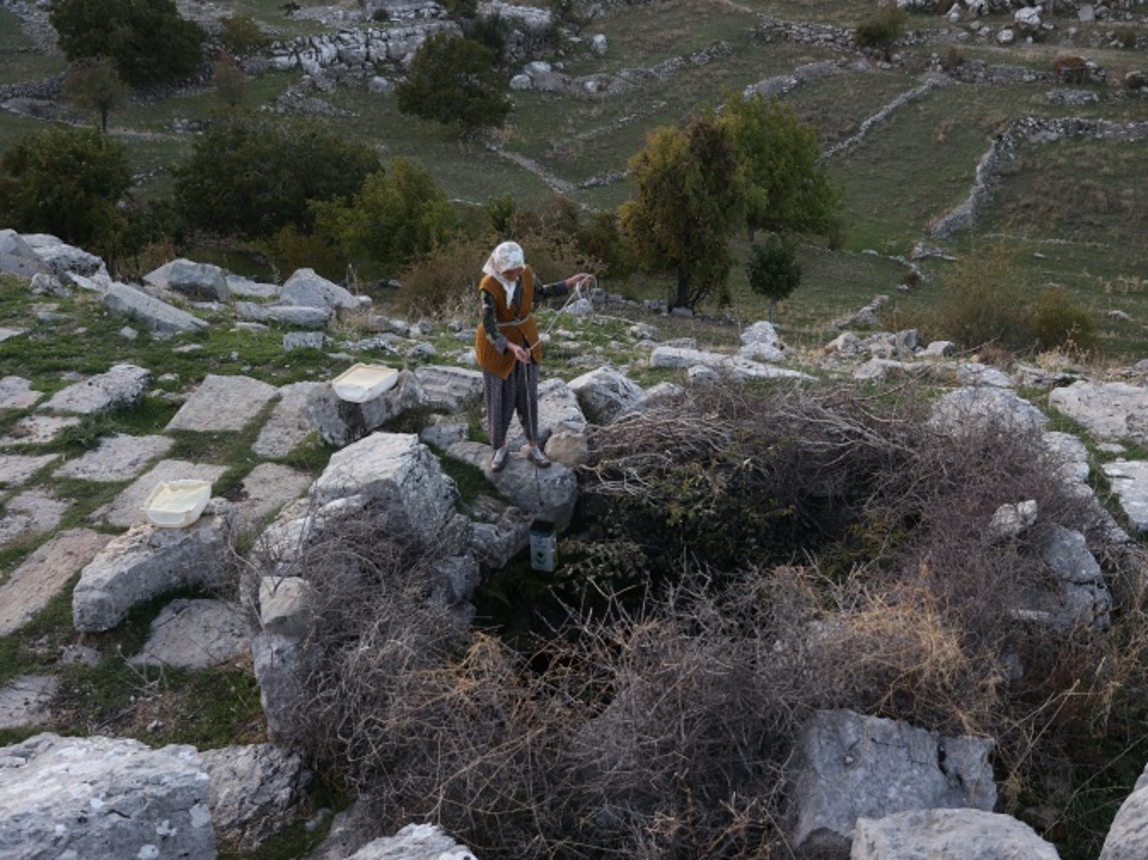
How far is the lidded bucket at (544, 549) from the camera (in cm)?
668.0
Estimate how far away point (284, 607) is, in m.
5.31
